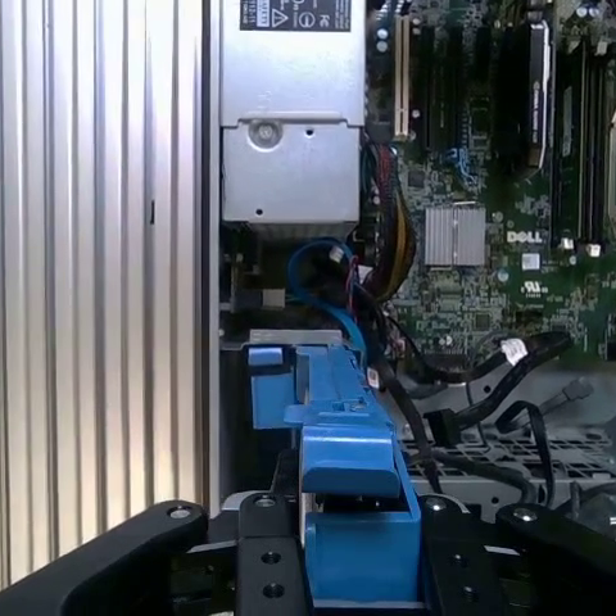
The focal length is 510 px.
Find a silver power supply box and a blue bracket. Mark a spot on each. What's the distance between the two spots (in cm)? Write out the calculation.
Silver power supply box: at (291, 105), depth ≈ 22.9 cm
Blue bracket: at (349, 567), depth ≈ 10.1 cm
Difference across the image ≈ 14.6 cm
Depth difference = 22.9 − 10.1 = 12.8 cm
Straight-line distance = √(difference across the image² + depth difference²) = √(14.6² + 12.8²) = 19.4 cm
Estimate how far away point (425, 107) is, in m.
0.367
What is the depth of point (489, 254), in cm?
37.4
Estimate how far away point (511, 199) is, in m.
0.372
